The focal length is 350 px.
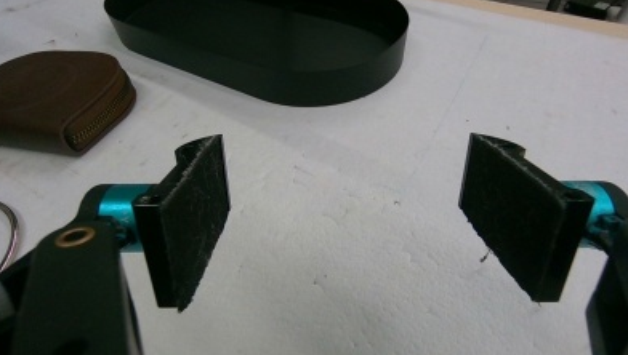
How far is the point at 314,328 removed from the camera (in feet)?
0.49

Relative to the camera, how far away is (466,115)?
0.774 ft

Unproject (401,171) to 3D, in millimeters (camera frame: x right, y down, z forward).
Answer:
(52, -3, 206)

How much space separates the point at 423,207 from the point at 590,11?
1.96 meters

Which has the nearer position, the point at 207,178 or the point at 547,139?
the point at 207,178

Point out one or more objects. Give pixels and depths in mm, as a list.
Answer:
- pouch [53, 101]: 227 mm

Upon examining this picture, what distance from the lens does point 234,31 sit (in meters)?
0.33

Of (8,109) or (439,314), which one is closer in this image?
(439,314)

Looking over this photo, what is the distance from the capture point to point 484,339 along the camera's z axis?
0.14 m

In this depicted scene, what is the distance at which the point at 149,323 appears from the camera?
156mm

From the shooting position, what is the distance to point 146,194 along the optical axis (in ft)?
0.26

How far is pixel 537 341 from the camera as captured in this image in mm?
142

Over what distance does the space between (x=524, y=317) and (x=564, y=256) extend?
0.09 meters

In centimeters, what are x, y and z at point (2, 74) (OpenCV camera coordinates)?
(-22.7, -7.5, 25.3)

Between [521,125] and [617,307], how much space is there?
193 millimetres

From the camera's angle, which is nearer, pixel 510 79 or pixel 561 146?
pixel 561 146

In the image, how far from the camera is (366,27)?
32.2 cm

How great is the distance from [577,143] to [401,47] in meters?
0.13
